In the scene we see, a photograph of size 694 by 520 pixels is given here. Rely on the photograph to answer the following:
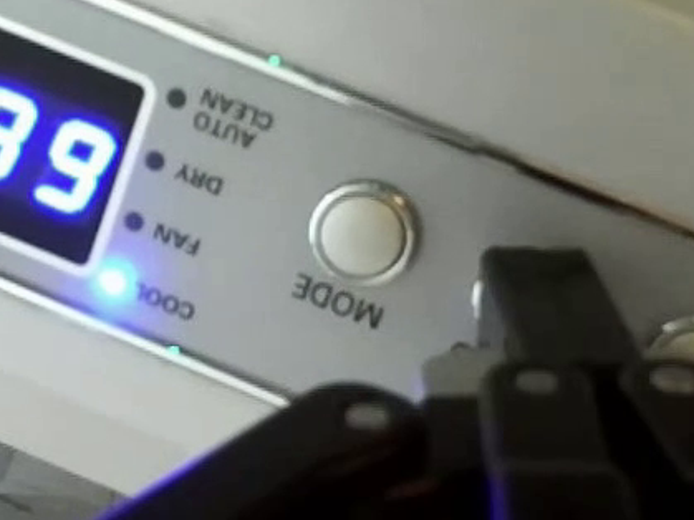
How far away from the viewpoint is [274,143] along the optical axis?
0.576ft

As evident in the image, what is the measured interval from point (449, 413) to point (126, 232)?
70mm

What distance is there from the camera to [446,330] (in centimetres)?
18.0

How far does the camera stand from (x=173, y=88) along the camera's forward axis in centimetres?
17.5

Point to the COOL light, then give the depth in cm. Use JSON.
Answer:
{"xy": [110, 284], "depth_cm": 18.5}

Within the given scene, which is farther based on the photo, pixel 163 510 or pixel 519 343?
pixel 519 343

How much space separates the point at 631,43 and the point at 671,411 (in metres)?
0.06

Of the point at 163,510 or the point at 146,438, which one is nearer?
the point at 163,510

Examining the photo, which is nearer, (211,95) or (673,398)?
(673,398)

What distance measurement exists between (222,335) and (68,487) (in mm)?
67

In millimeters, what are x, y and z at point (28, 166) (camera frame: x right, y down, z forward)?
(-48, -14, 181)

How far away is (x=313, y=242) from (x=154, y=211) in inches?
0.96

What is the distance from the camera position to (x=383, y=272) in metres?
0.18

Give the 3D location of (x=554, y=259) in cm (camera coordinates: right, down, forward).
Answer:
(2.8, 0.0, 16.4)

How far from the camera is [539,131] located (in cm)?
17.1

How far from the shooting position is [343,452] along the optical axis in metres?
0.12

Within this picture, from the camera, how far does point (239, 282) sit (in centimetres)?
18.2

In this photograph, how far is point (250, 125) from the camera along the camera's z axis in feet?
0.57

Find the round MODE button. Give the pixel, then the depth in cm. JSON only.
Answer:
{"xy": [365, 232], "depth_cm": 17.6}
